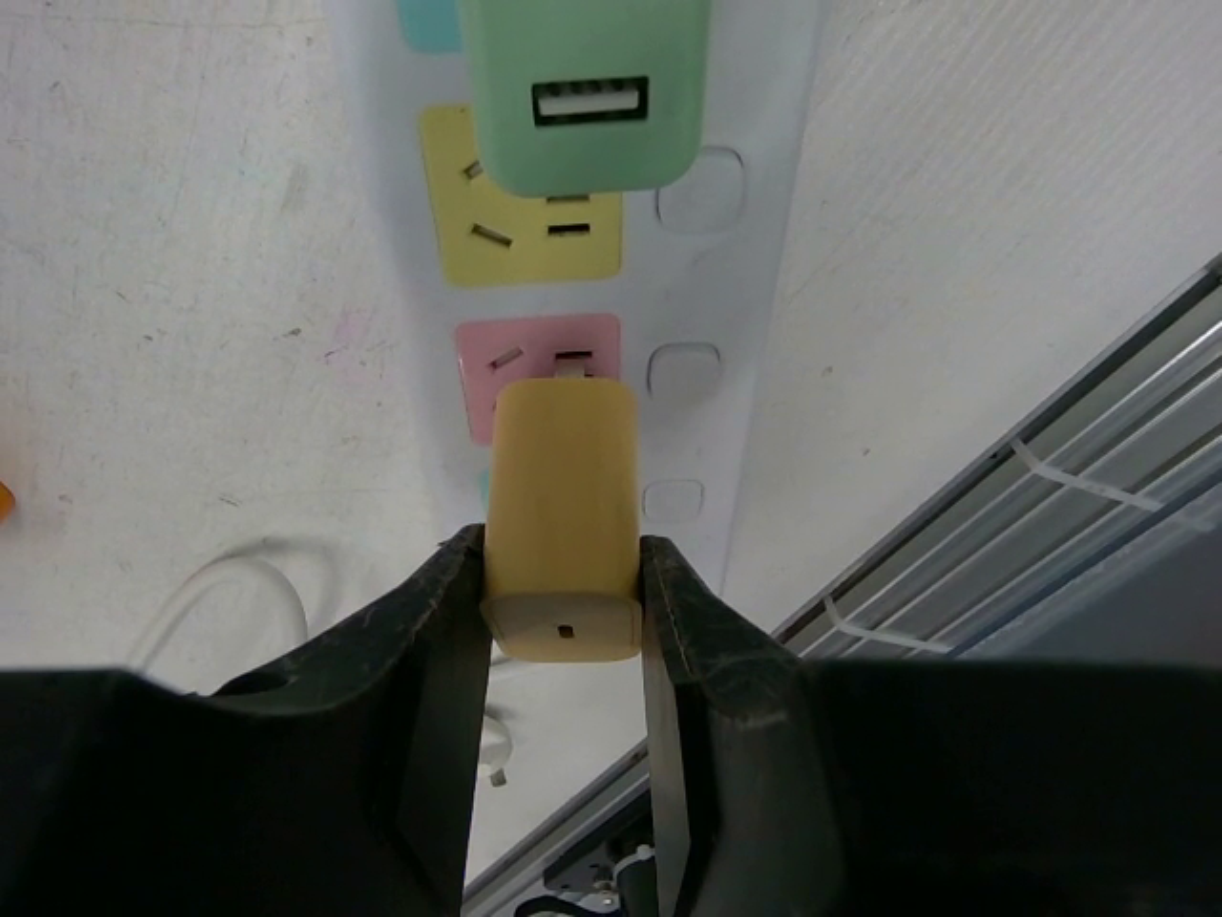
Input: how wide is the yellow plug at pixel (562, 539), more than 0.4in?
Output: yes
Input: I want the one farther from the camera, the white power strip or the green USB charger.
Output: white power strip
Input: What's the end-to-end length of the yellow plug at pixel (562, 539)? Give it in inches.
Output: 2.1
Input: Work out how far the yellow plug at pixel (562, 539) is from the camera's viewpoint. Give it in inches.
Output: 5.0
